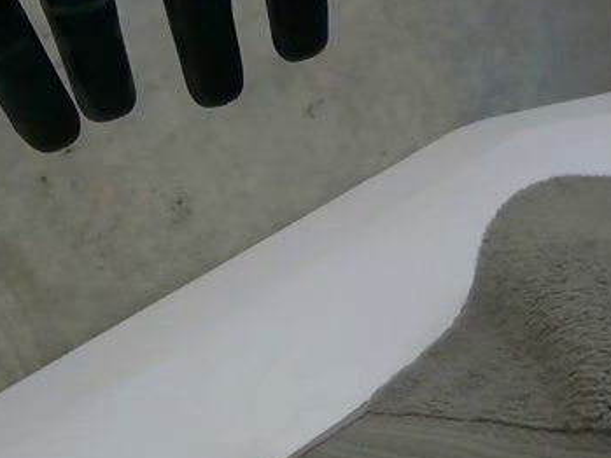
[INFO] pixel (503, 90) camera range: 1.008 m
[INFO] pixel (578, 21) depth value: 1.122 m
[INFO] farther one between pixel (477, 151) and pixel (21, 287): pixel (477, 151)
